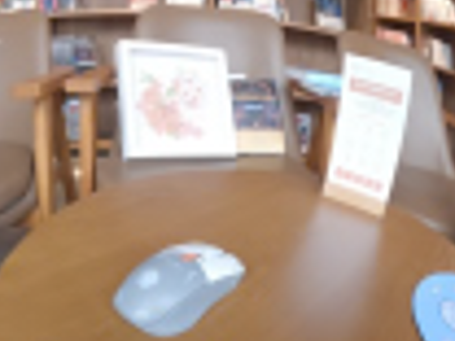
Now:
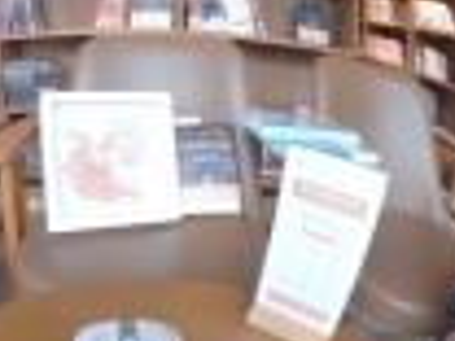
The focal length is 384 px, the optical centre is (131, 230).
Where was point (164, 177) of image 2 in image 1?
[221, 119]
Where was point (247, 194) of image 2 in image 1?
[288, 138]
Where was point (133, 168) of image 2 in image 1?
[196, 110]
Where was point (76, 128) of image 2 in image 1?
[148, 73]
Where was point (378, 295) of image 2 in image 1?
[406, 215]
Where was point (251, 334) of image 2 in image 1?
[326, 204]
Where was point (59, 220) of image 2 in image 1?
[135, 148]
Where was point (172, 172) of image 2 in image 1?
[228, 116]
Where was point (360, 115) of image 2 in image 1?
hidden
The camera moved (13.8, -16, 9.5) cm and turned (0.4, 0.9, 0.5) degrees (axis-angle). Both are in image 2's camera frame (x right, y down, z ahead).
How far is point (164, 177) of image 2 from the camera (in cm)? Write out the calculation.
In image 1: (221, 119)
Lens distortion: too large to triangulate
Depth by eye ~ 82.4 cm
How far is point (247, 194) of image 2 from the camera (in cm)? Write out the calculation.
In image 1: (288, 138)
Lens distortion: too large to triangulate
Depth by eye ~ 86.8 cm
